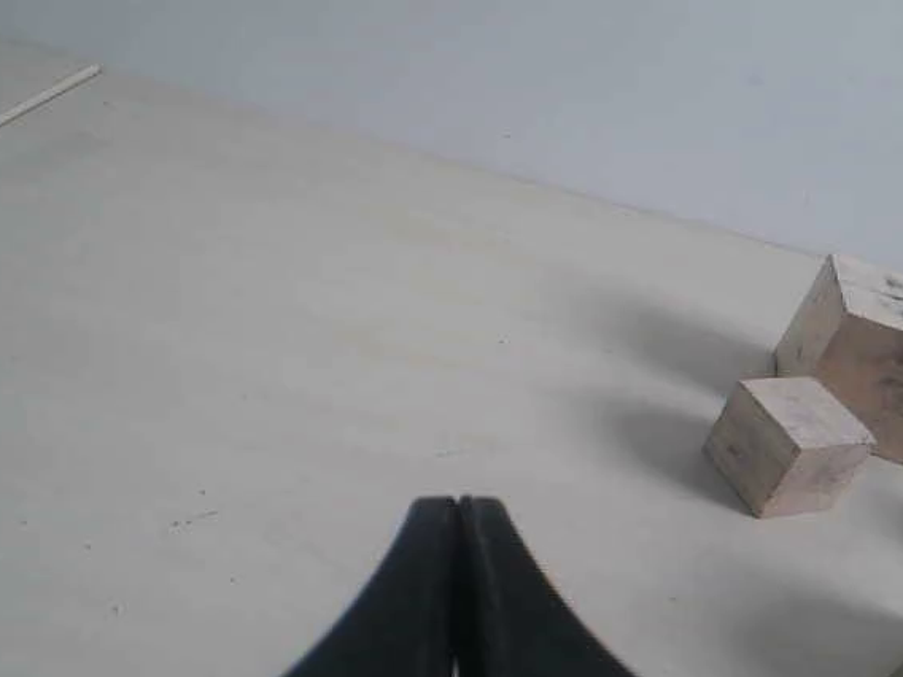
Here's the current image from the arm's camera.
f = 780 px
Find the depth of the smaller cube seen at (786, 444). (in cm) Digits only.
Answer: 35.6
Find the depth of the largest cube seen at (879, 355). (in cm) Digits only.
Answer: 40.7
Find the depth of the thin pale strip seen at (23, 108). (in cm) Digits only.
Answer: 60.3
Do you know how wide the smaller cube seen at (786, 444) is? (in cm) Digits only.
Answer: 7.0
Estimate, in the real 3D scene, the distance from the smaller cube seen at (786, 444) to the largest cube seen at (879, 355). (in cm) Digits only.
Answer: 9.4
